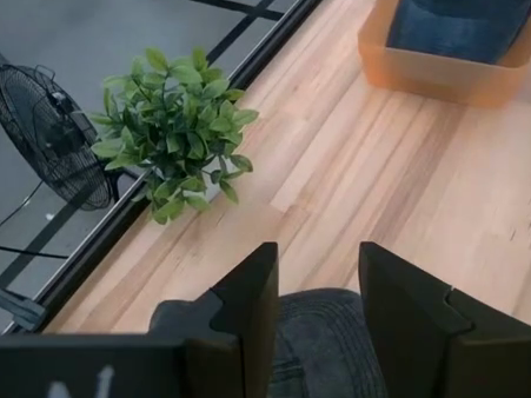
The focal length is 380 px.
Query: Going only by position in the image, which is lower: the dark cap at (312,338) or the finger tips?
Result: The dark cap at (312,338)
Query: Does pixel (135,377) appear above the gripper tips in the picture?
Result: No
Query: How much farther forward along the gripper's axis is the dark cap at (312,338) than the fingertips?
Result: Roughly 15cm
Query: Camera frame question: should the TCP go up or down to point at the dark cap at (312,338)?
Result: Down
